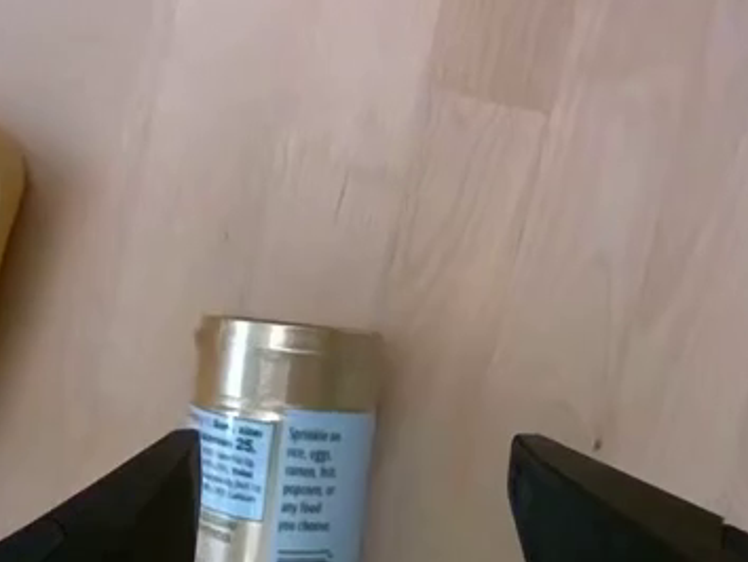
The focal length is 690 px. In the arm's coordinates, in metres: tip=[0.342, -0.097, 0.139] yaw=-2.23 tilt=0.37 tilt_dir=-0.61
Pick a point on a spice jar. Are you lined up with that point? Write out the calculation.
Spice jar: pixel (282, 495)
Spot straight below the gripper: (319, 417)
Offset right in the picture ≈ -0.011 m
Offset up in the picture ≈ -0.023 m
Picture right, in the arm's axes = (cos(yaw), sin(yaw)) = (cos(-2.23), sin(-2.23)) = (-0.612, -0.790)
Picture up, in the arm's axes = (-sin(yaw), cos(yaw)) = (0.790, -0.612)
Move = offset right × picture right + offset up × picture up = -0.011 × (-0.612, -0.790) + (-0.023) × (0.790, -0.612) = (-0.011, 0.023) m
New position = tip + move = (0.342, -0.097) + (-0.011, 0.023) = (0.331, -0.074) m
Length of the move = √((-0.011)² + 0.023²) = 0.025 m
Lined up (within 0.02 m)? 0.025 ≥ 0.02, so no
